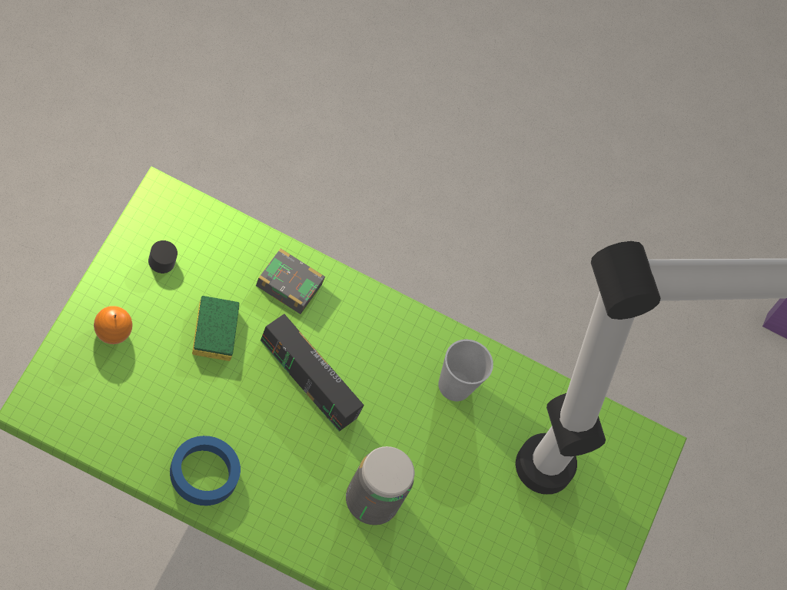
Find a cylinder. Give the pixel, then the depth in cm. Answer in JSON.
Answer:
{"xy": [162, 256], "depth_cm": 328.1}

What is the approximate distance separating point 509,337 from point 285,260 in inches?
40.33

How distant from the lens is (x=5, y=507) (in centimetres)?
384.8

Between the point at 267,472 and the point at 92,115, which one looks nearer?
the point at 267,472

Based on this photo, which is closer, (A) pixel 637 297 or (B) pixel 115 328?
(A) pixel 637 297

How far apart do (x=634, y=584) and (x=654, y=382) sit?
1.477 feet

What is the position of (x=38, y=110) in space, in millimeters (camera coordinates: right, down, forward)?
(-731, -380, 4256)

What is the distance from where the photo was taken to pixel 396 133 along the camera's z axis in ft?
14.53

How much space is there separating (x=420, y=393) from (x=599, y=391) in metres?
0.43

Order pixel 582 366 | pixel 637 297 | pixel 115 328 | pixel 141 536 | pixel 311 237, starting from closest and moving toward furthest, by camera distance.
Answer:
pixel 637 297, pixel 582 366, pixel 115 328, pixel 141 536, pixel 311 237

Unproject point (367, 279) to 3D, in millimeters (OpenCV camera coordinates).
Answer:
(-42, -26, 3383)

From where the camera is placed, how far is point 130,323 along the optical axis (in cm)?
320.2

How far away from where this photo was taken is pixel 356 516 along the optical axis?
3.17 metres

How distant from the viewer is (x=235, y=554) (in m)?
3.91

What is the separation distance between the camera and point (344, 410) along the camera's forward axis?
3205 mm

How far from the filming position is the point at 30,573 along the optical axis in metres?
3.80

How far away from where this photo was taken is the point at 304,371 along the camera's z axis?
3.22 m

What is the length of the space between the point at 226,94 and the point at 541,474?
145.4 centimetres
